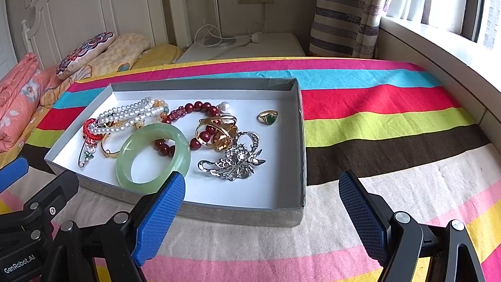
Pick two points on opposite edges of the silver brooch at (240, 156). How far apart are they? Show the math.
Real span ~ 4.9 cm
Edge pixels: (215, 175), (259, 143)
Apparent span = sqrt((259 - 215)**2 + (175 - 143)**2) = 54 px
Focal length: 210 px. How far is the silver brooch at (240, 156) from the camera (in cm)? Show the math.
Distance = focal length * real span / apparent span = 210 * 4.9 / 54 = 19.1 cm
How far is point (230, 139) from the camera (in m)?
0.201
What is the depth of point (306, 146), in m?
0.213
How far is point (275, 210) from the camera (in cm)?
12.8
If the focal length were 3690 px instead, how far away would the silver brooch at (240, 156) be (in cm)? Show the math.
Distance = focal length * real span / apparent span = 3690 * 4.9 / 54 = 334.8 cm
